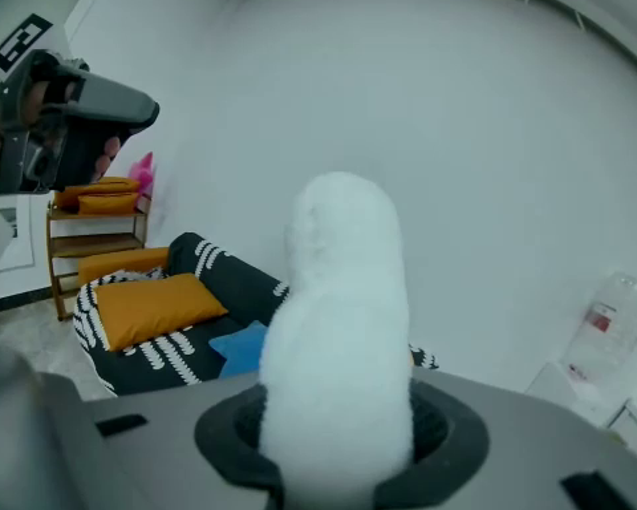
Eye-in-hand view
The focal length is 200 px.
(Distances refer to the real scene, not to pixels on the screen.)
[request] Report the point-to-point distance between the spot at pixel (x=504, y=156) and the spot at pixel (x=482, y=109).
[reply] Approximately 0.207 metres.
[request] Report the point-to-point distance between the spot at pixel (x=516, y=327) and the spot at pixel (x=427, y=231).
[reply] Approximately 0.555 metres.
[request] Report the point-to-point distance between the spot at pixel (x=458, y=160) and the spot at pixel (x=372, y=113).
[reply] Approximately 0.392 metres.
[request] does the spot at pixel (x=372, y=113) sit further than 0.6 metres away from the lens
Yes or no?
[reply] Yes.
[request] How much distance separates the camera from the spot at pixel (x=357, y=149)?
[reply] Approximately 0.755 metres.
